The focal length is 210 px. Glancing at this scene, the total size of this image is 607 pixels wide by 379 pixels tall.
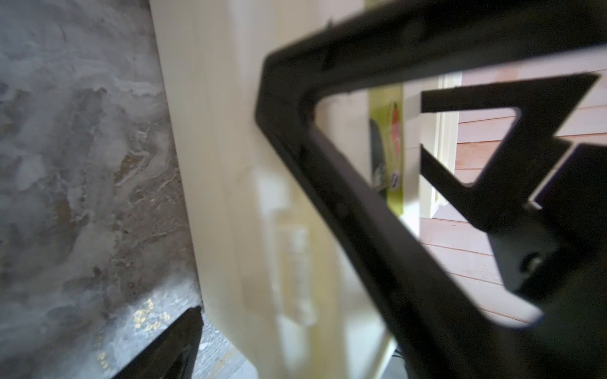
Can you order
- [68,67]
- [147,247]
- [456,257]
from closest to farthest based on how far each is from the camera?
[68,67] < [147,247] < [456,257]

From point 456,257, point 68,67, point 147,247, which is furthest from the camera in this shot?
point 456,257

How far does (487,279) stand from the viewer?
0.56 m

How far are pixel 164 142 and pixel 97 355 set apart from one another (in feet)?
0.31

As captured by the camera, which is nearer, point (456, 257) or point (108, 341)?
point (108, 341)

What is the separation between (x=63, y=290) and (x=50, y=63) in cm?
8.1

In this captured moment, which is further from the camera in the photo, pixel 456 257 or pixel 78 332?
pixel 456 257

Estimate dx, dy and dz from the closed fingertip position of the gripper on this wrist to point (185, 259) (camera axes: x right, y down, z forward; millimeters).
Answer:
(-63, -16, 24)

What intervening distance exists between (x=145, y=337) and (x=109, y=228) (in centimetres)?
5.5

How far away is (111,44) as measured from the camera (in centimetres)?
9.0

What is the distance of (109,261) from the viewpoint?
94 millimetres

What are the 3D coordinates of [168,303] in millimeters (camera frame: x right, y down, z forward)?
(-69, 55, 114)

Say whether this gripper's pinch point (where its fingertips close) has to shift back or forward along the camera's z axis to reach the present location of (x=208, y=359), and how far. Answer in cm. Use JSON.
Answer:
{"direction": "forward", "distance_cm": 3.9}

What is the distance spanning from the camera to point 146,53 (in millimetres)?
99

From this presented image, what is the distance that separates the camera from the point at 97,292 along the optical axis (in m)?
0.09

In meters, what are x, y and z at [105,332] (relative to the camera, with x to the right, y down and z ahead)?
(-0.086, 0.058, 0.094)

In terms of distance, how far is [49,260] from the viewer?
0.08 meters

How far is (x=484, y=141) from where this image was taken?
0.54 meters

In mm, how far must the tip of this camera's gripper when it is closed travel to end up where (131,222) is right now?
86

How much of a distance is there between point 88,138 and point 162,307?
3.24 inches

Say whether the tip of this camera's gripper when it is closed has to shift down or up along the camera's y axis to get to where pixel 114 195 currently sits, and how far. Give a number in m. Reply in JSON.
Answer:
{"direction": "up", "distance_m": 0.050}

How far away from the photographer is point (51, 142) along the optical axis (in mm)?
79

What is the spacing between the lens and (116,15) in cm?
9.1

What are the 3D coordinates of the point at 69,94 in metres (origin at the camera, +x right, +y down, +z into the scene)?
(-0.088, -0.036, 0.082)

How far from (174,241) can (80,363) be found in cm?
5.6

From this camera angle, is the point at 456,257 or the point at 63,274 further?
the point at 456,257

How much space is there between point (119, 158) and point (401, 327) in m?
0.12
